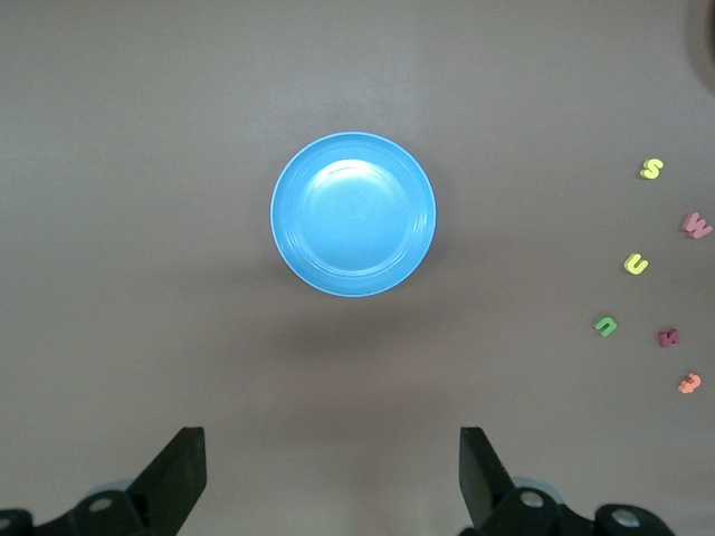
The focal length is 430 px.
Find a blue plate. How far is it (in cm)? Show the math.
Position in the image: (353, 211)
Opposite edges: (270, 214), (435, 214)
Size in pixels = 435 - 270 = 165 px
Real size ≈ 19.8 cm
Depth = focal length * real size / size in pixels = 430 * 19.8 / 165 = 51.6 cm
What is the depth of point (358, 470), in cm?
62.5
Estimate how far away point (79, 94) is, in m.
0.497
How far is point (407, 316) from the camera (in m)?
0.576
